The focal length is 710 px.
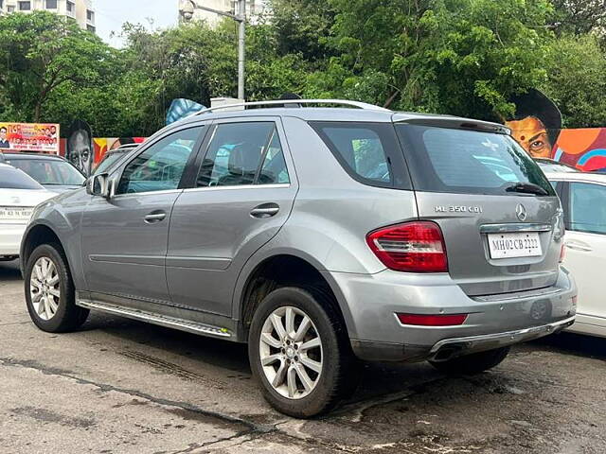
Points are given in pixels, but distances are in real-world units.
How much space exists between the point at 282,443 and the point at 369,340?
722 mm

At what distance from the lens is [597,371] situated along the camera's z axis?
5.53 metres

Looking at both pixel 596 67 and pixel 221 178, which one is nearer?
pixel 221 178

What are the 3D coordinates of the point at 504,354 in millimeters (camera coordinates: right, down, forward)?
(1444, 914, 5102)

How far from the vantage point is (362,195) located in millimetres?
3926

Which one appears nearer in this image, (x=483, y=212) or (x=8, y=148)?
(x=483, y=212)

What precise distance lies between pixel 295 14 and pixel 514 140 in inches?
1060

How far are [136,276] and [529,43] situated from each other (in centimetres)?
1478

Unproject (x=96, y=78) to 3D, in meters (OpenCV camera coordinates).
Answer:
(-10.34, -7.40, 35.50)

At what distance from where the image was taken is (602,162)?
15320mm

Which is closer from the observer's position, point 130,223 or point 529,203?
point 529,203

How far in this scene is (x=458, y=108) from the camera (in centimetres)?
1880

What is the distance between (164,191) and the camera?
16.9 ft

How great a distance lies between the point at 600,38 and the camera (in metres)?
31.7

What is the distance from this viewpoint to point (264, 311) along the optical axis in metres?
4.29

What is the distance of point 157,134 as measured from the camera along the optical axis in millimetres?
5484

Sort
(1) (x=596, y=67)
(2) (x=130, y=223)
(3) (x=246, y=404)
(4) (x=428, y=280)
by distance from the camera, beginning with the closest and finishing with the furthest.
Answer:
(4) (x=428, y=280)
(3) (x=246, y=404)
(2) (x=130, y=223)
(1) (x=596, y=67)

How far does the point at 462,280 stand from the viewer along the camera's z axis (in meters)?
3.82

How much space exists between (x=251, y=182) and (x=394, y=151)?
105 centimetres

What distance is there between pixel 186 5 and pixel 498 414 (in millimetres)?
17820

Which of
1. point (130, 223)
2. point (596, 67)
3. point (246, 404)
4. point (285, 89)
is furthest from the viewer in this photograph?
point (285, 89)

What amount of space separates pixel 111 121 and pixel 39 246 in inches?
1207

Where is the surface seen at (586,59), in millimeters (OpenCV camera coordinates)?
(9559, -5665, 23953)
